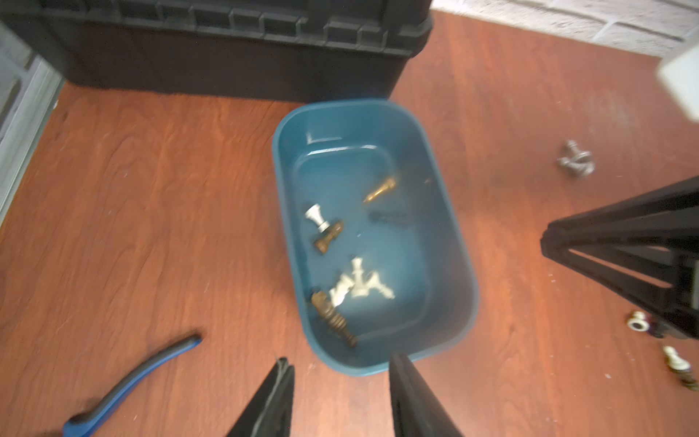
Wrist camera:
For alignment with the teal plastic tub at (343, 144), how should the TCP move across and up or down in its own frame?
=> 0.1 in to the left / 1.2 in up
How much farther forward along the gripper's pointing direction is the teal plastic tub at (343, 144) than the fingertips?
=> 10.3 in
